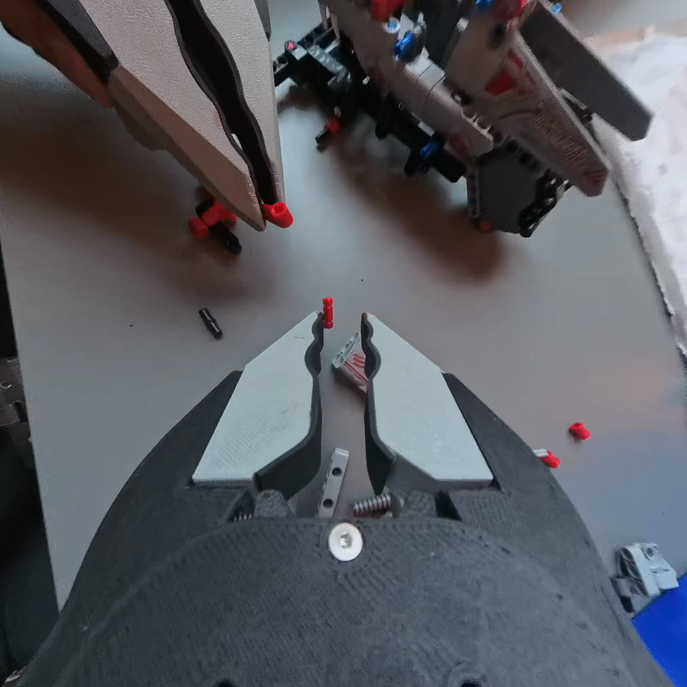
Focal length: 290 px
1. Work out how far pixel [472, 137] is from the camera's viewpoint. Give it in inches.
5.3 in
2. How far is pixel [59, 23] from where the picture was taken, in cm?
7.8 cm
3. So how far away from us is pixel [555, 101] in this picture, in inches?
4.4 in
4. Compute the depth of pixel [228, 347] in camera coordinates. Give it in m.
0.161 m
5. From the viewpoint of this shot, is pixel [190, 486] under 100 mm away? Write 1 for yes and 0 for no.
1
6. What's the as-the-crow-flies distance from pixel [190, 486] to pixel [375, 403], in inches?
1.9 in
